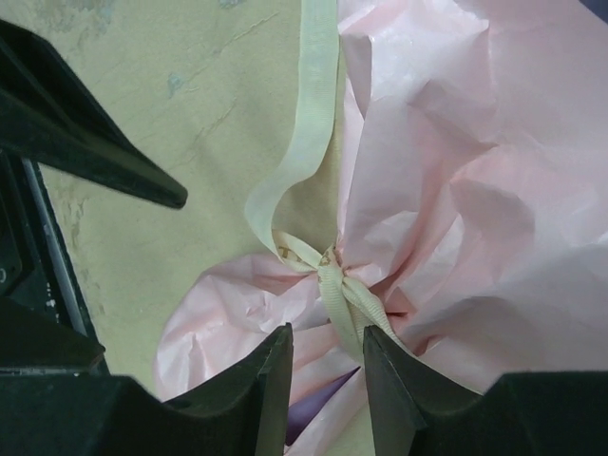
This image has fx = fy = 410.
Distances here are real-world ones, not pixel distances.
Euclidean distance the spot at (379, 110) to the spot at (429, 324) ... 65 millimetres
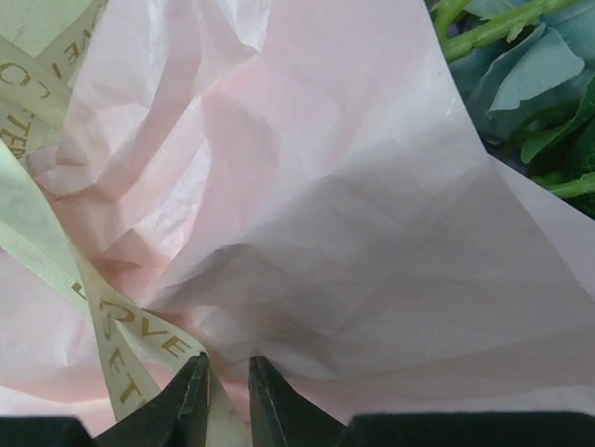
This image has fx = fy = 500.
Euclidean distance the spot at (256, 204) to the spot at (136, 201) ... 48 millimetres
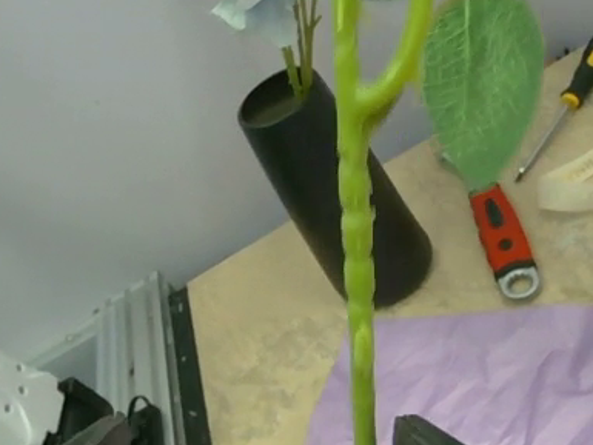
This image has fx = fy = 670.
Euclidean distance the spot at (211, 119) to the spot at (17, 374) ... 344 millimetres
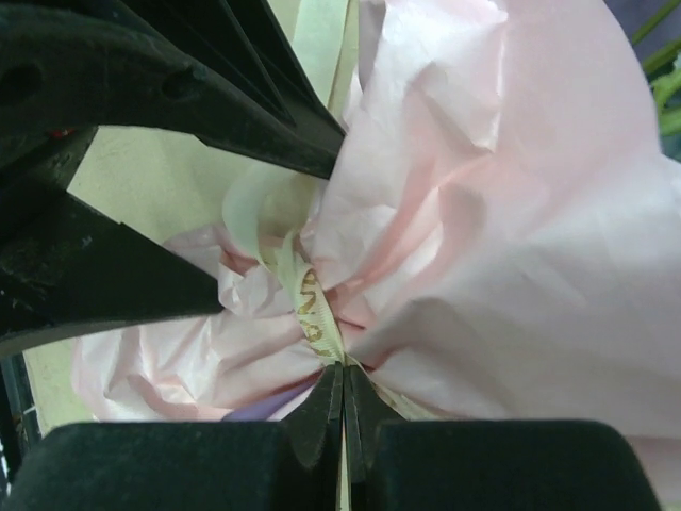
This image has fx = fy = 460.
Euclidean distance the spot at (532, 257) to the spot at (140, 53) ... 87 millimetres
